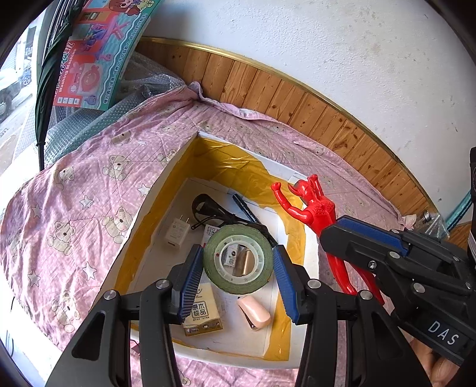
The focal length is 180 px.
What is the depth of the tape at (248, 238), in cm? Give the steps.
True size ≈ 4.8 cm
Edge pixels: (238, 224), (238, 294)
Size in pixels = 294 - 224 = 70 px
Distance from the camera = focal length * true size / size in pixels = 180 * 4.8 / 70 = 12.3 cm
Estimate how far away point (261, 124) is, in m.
0.633
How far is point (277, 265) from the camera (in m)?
0.109
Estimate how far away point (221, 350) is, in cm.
20.3
